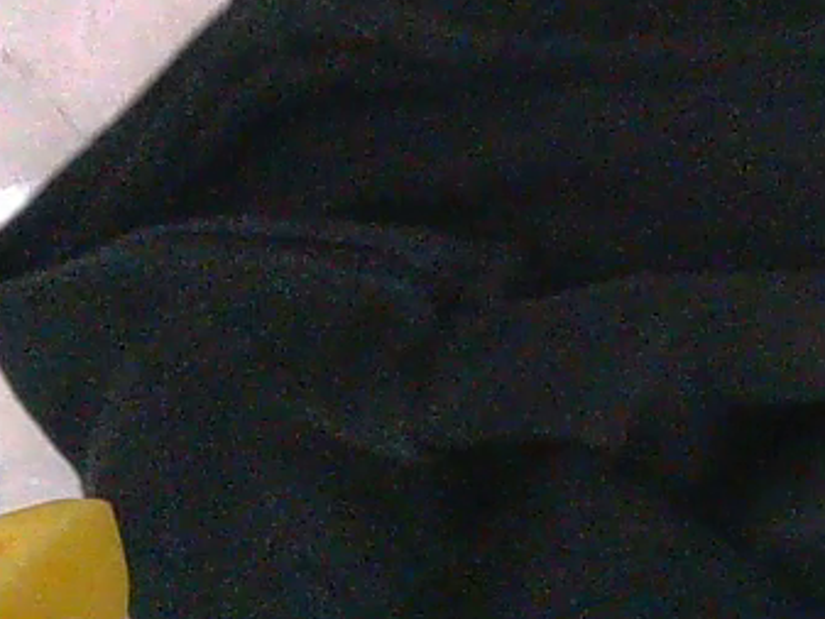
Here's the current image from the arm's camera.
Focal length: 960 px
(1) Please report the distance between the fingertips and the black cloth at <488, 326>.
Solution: ~1.7 inches
